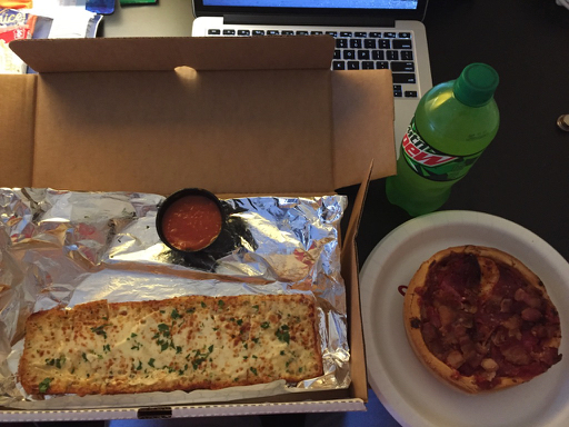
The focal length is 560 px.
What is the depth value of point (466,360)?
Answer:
Approximately 0.501 m
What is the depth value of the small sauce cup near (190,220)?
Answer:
Approximately 0.542 m
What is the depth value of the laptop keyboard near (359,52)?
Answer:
Approximately 0.628 m
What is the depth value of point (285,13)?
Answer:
Approximately 0.623 m
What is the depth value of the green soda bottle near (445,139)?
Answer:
Approximately 0.485 m
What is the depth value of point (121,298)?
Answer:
Approximately 0.566 m
